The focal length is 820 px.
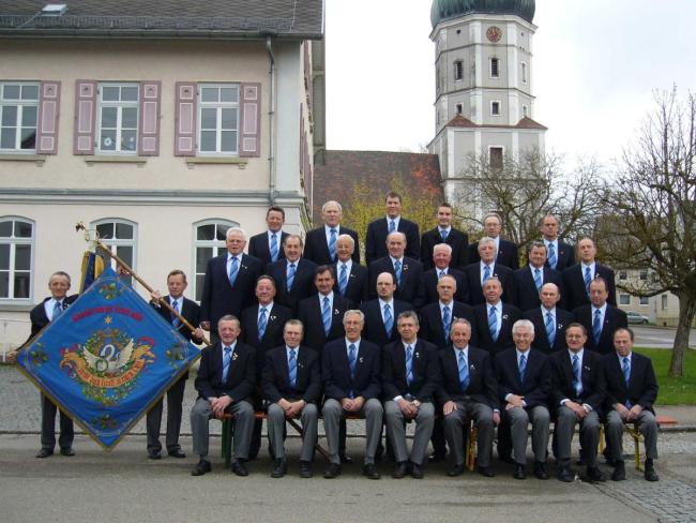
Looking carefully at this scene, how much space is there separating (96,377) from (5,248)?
11.4 meters

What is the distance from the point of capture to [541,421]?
7.77 m

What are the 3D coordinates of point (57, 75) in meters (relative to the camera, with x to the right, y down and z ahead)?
(-6.70, -4.28, 18.80)

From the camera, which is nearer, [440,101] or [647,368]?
[647,368]

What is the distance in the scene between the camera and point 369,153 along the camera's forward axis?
2454 inches

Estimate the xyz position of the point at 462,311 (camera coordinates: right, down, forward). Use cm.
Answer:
(118, 51, 843)

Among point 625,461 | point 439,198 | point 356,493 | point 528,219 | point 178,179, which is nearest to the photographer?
point 356,493

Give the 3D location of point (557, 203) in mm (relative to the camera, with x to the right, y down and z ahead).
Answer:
(8552, -2384, 33312)

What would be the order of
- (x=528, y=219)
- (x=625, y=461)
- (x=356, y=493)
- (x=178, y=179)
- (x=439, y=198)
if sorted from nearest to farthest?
(x=356, y=493)
(x=625, y=461)
(x=178, y=179)
(x=528, y=219)
(x=439, y=198)

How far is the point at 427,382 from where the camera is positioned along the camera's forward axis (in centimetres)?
797

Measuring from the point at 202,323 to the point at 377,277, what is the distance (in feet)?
6.41

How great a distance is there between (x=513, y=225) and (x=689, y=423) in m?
21.0

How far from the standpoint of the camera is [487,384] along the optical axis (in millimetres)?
8039

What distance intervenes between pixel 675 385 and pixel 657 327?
148 feet

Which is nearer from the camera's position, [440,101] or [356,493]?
[356,493]

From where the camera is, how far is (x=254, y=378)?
804 centimetres

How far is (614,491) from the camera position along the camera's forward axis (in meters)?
7.23

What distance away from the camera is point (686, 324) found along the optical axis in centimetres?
1884

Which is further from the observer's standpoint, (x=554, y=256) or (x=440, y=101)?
(x=440, y=101)

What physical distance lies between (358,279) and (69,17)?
13247 mm

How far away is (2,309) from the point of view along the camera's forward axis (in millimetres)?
18484

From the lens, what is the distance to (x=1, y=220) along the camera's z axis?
733 inches

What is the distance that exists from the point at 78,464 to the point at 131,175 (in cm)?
1145
